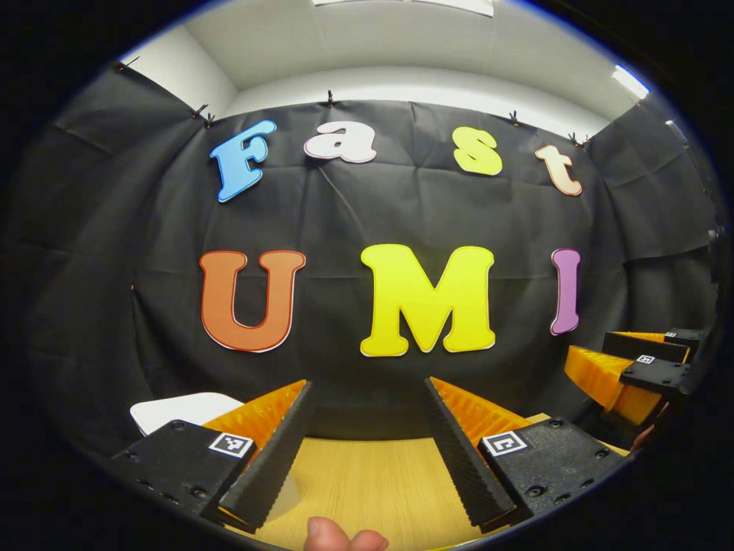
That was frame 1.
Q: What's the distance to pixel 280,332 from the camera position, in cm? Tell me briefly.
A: Pixel 280,332 sits 55.3cm from the camera.
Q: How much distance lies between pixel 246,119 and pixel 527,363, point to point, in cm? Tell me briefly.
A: Going straight from pixel 246,119 to pixel 527,363 covers 137.1cm.
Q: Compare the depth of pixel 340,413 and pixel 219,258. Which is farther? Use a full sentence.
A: Measured from the camera, the farther of pixel 340,413 and pixel 219,258 is pixel 219,258.
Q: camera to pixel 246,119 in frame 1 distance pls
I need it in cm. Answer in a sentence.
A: The camera's distance to pixel 246,119 in frame 1 comes out to 72.0cm.
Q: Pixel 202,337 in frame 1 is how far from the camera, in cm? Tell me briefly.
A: Pixel 202,337 in frame 1 is at a depth of 54.3cm.
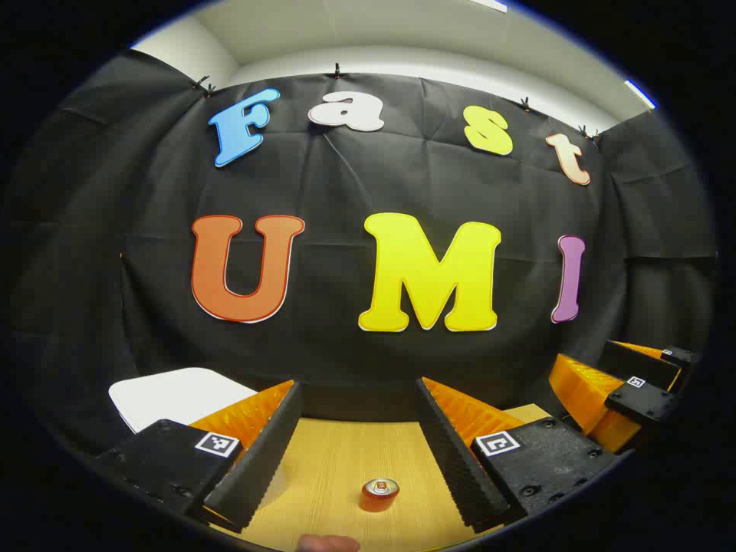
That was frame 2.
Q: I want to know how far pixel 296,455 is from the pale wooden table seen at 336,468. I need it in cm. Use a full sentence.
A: The 3D distance between pixel 296,455 and the pale wooden table seen at 336,468 comes to 10.1cm.
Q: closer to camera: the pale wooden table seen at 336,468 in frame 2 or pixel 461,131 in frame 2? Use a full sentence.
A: In the depth comparison of the pale wooden table seen at 336,468 in frame 2 and pixel 461,131 in frame 2, the closer one is the pale wooden table seen at 336,468 in frame 2.
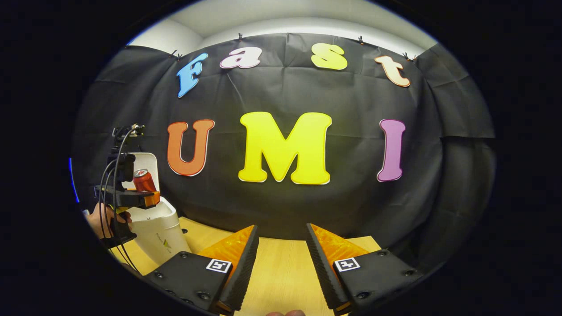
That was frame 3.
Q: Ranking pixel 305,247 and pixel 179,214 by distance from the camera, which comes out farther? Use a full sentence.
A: Between pixel 305,247 and pixel 179,214, the object deeper in the scene is pixel 179,214.
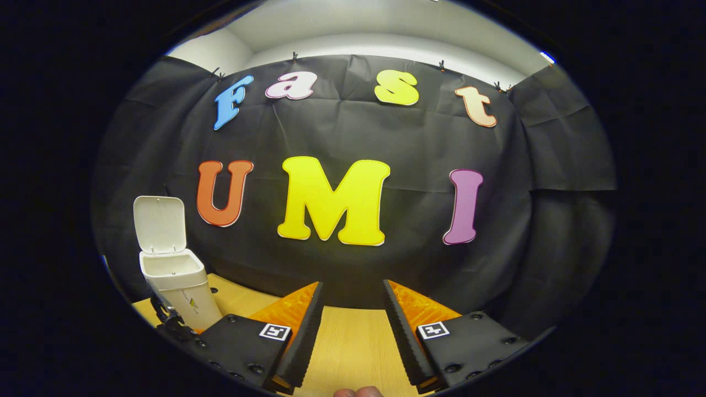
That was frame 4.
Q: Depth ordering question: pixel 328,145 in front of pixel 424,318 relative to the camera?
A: nope
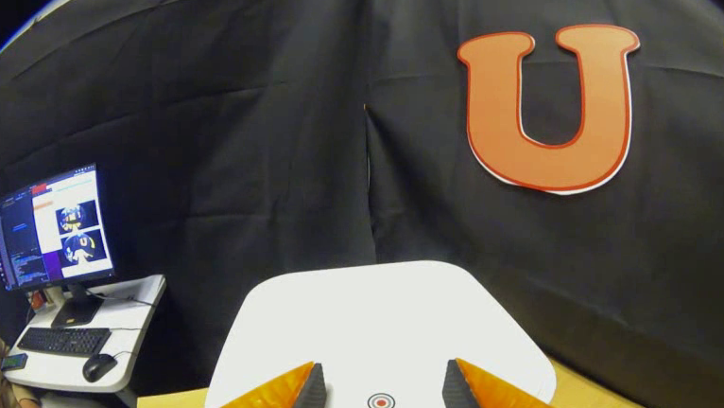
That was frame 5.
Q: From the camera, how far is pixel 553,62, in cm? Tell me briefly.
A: The distance from the camera to pixel 553,62 is 33.3cm.
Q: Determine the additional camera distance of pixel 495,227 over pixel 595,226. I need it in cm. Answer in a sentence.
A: The distance from the camera to pixel 495,227 minus the distance to pixel 595,226 comes out to 15.6cm.
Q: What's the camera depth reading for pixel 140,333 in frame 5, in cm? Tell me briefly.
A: Pixel 140,333 in frame 5 is at a depth of 53.5cm.
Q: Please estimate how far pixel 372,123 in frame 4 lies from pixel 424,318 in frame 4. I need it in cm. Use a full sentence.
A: The distance separating pixel 372,123 in frame 4 and pixel 424,318 in frame 4 is roughly 66.3cm.
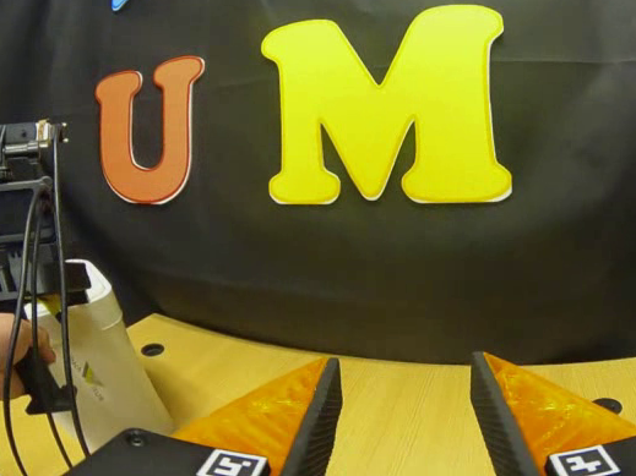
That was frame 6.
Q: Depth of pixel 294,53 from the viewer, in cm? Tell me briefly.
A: The z-distance from the camera to pixel 294,53 is 54.9cm.
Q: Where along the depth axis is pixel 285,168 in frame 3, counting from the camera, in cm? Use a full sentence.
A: The camera sees pixel 285,168 in frame 3 at a depth of 54.3cm.
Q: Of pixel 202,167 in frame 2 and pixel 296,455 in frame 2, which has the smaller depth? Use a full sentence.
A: For pixel 202,167 in frame 2 versus pixel 296,455 in frame 2, closer to the camera is pixel 296,455 in frame 2.
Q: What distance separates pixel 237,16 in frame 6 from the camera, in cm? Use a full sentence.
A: Pixel 237,16 in frame 6 has a depth from the camera of 58.2cm.
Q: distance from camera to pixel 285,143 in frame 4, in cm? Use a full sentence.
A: The distance between the lens and pixel 285,143 in frame 4 is 59.3cm.
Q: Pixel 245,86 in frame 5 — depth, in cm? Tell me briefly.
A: Pixel 245,86 in frame 5 appears at a camera distance of 65.7cm.
